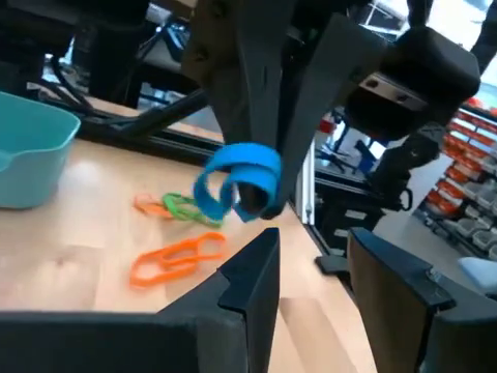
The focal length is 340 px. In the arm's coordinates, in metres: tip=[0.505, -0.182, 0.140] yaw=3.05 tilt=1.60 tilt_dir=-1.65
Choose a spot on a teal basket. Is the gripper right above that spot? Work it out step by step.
Teal basket: pixel (12, 134)
Going straight down, the gripper lands: below the image
Error right in the image ≈ -0.243 m
Error up in the image ≈ 0.207 m
Image right, in the arm's axes = (cos(yaw), sin(yaw)) = (cos(3.05), sin(3.05)) = (-0.996, 0.091)
Image up, in the arm's axes = (-sin(yaw), cos(yaw)) = (-0.091, -0.996)
Move = error right · image right + error up · image up = -0.243 · (-0.996, 0.091) + 0.207 · (-0.091, -0.996) = (0.223, -0.228) m
New position = tip + move = (0.505, -0.182) + (0.223, -0.228) = (0.728, -0.410) m
Length of the move = √(0.223² + (-0.228)²) = 0.319 m
Lined up (within 0.02 m)? 0.319 ≥ 0.02, so no
